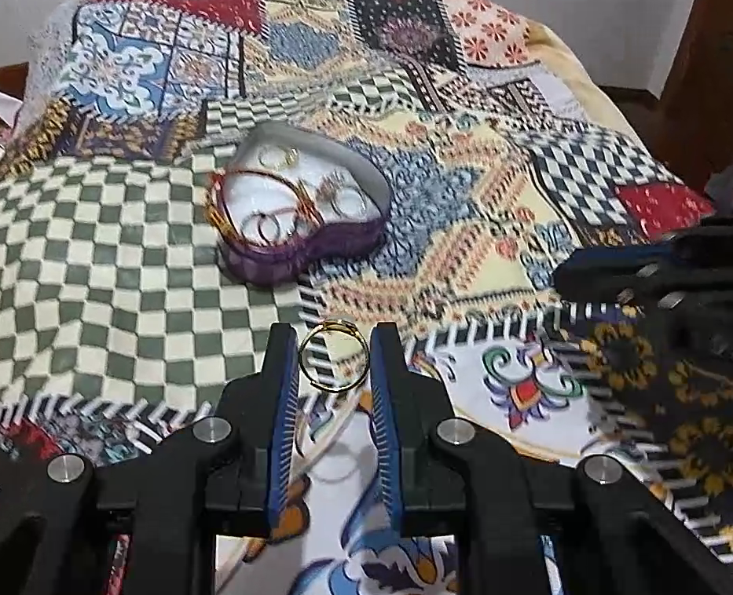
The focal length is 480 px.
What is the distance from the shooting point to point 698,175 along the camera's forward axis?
1.587 meters

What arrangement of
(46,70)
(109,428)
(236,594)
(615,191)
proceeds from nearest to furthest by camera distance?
(236,594)
(109,428)
(615,191)
(46,70)

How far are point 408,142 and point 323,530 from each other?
0.293 meters

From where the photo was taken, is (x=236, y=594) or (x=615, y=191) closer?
(x=236, y=594)

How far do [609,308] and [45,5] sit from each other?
5.123 feet

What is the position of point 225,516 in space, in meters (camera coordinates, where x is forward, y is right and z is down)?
(0.072, -0.022, 0.037)

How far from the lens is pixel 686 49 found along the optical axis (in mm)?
1593

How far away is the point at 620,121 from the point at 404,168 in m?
0.438

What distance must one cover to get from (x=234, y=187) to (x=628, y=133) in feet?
1.838

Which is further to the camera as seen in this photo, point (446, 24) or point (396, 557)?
point (446, 24)

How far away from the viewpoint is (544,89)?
58.6 centimetres

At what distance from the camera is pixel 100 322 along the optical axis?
219 millimetres

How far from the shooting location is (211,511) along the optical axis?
0.072 meters

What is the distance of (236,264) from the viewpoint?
0.259 meters

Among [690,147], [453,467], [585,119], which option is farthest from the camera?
[690,147]

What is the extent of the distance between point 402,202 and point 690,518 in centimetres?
25.6

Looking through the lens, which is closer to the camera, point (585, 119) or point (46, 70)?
point (46, 70)

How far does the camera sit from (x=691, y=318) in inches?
4.70

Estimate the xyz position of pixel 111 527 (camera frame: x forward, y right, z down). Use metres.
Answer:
(0.067, -0.041, 0.041)

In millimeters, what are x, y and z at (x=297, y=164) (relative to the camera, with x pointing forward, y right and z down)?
(289, -43, -82)

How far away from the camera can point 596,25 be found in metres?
1.594

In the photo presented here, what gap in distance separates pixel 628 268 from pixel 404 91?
0.312m

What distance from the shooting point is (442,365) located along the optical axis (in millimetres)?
205
